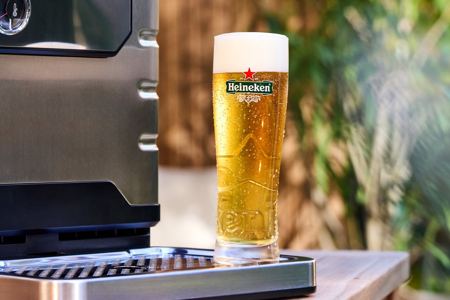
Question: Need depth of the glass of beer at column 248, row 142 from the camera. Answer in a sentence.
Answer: The distance from the camera to the glass of beer at column 248, row 142 is 114.2 centimetres.

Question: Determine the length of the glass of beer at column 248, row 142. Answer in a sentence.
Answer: At its longest, the glass of beer at column 248, row 142 measures roughly 17.6 centimetres.

